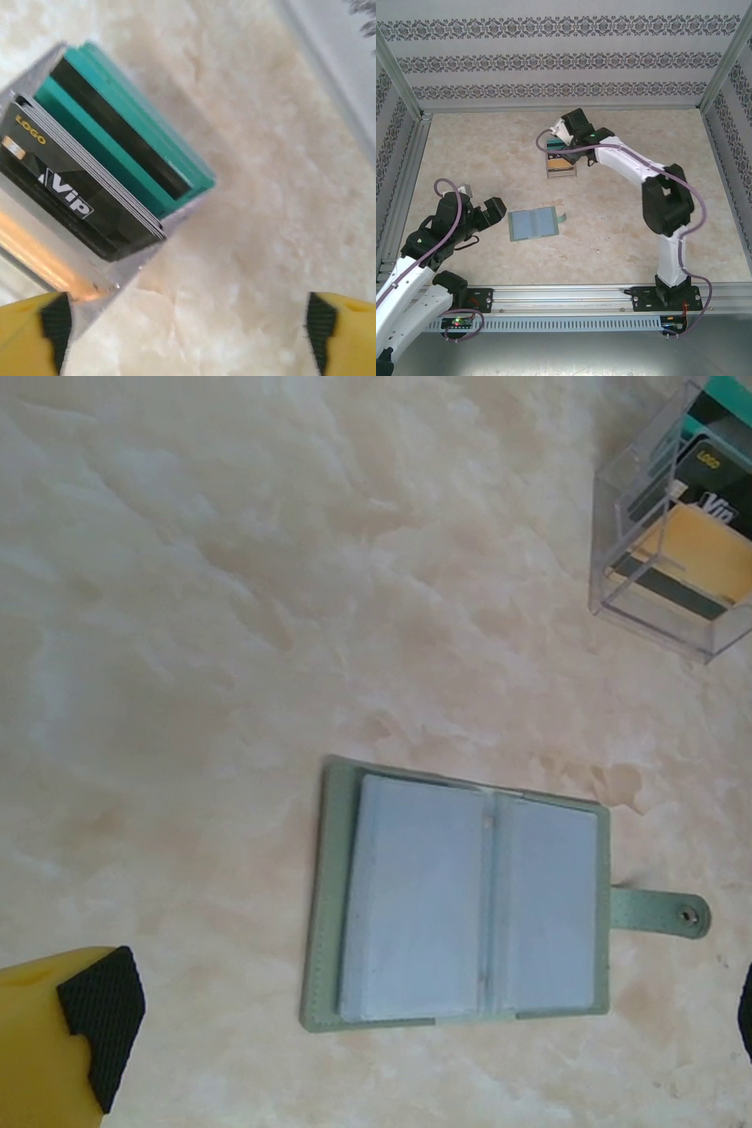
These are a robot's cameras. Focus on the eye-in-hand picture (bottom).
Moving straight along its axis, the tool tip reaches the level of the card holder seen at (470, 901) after 14.7cm.
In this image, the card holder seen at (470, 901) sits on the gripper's right.
